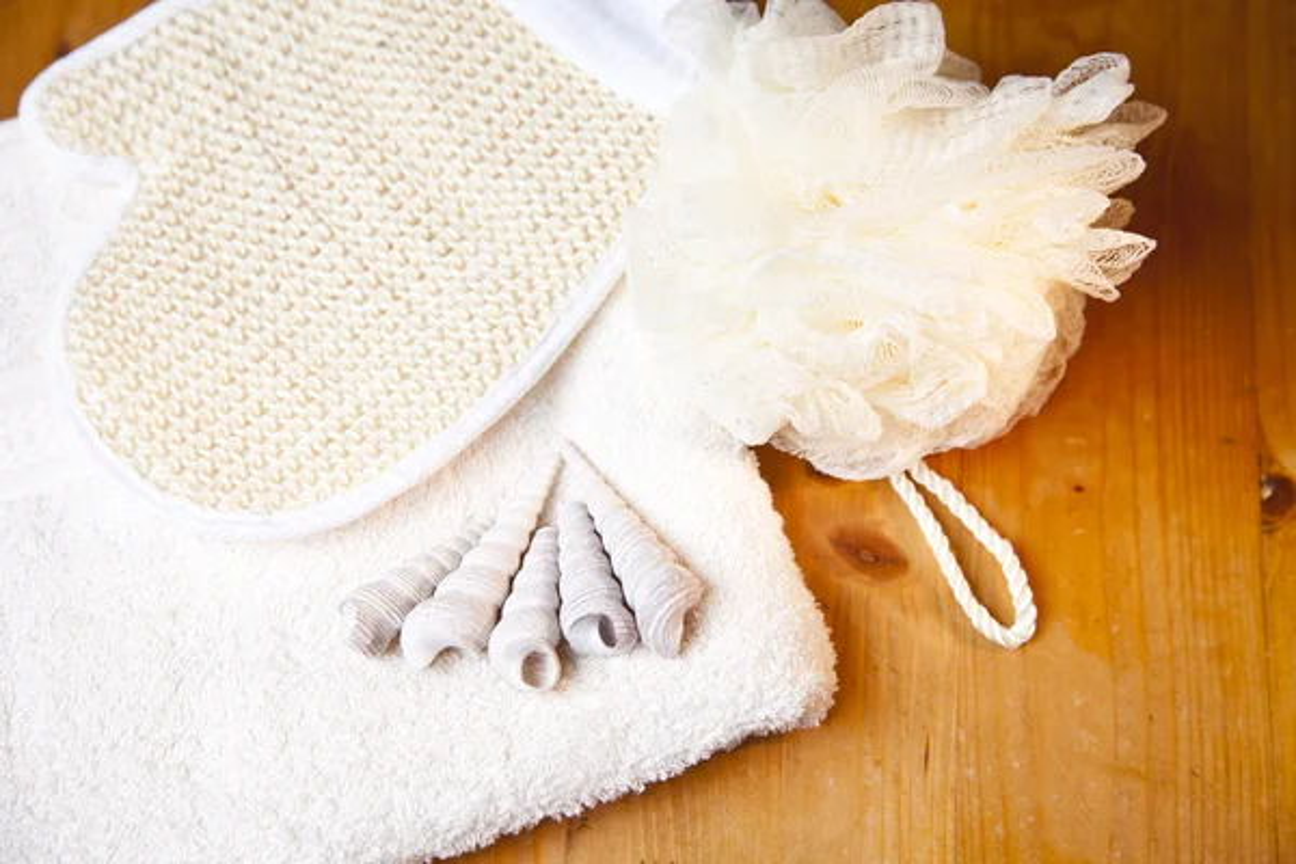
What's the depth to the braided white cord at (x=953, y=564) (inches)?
18.8 in

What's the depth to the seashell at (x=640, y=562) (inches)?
17.9 in

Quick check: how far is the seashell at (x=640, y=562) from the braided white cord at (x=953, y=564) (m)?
0.089 m

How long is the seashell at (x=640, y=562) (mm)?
62 mm

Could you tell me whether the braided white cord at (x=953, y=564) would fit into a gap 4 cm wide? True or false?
true

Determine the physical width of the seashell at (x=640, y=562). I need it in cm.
1.5 cm

